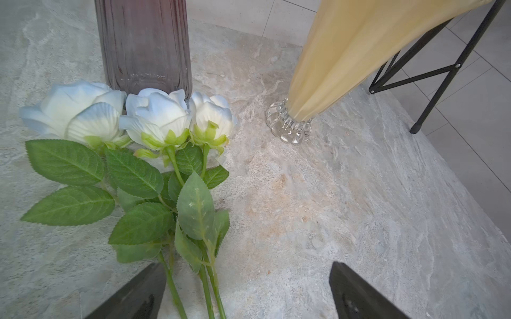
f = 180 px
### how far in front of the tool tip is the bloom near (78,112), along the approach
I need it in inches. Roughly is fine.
4 in

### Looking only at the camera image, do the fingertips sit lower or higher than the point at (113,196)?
lower

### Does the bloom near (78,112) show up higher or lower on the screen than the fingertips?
higher

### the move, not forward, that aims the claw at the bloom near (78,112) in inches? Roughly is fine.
6 in left; 2 in up

